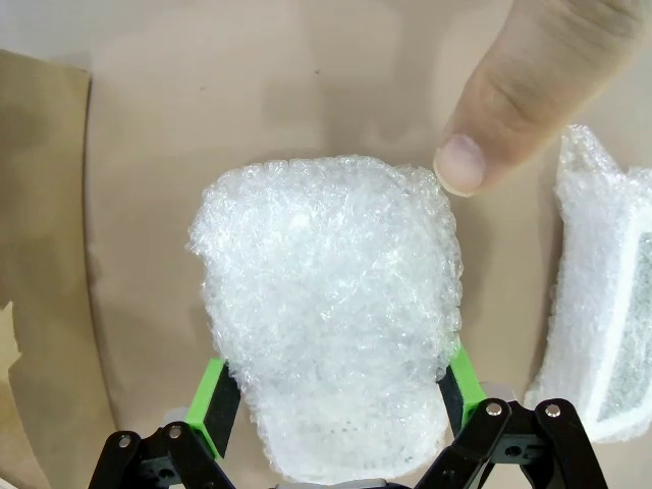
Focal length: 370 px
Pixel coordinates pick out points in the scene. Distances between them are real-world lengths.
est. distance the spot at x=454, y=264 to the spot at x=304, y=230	51 mm.
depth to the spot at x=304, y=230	106 mm.
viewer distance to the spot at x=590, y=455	67 mm.
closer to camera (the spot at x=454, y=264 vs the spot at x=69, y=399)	The spot at x=454, y=264.
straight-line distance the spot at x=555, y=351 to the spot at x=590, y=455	122 mm.
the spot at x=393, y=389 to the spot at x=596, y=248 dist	114 mm.
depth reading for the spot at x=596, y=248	141 mm.
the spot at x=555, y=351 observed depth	174 mm.
